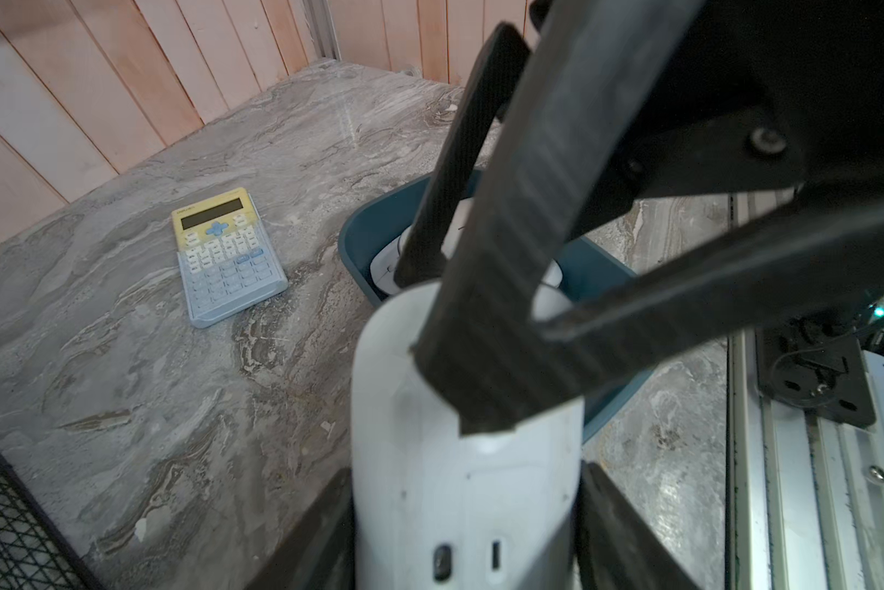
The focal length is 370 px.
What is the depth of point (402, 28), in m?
0.648
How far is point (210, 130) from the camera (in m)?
0.533
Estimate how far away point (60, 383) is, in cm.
28.8
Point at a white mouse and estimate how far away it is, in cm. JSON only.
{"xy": [463, 501], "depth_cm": 7.3}
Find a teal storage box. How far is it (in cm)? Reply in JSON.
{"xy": [372, 229], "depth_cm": 33.1}
